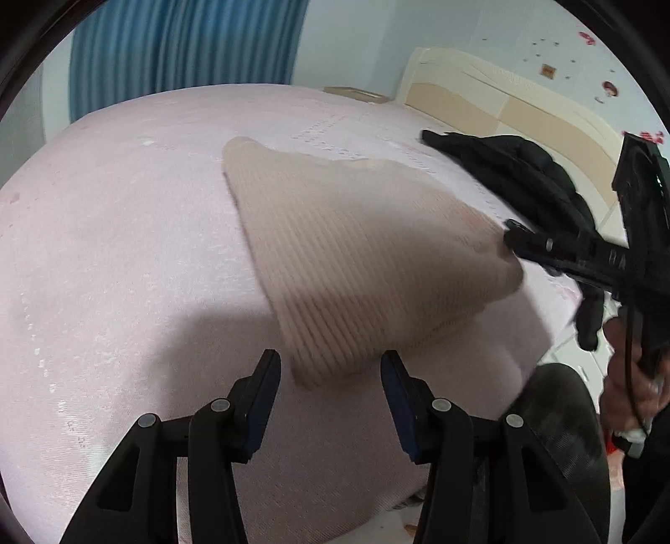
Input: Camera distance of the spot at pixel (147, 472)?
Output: 4.2 centimeters
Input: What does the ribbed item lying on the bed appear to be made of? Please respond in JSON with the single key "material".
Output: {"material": "knitted fabric"}
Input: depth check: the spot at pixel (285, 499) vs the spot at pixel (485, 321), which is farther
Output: the spot at pixel (485, 321)
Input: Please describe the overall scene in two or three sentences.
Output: A beige ribbed garment lies on a pale pink bed, with the black jaws of a gripper in the foreground. On the right, a hand holds a black device near a dark item of clothing. A blue curtain and a pale wall with small decorations are visible in the background.
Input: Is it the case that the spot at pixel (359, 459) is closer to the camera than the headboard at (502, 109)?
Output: yes
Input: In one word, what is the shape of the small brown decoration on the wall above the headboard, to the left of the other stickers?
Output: Square
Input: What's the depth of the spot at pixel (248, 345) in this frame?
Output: 15.3 centimeters
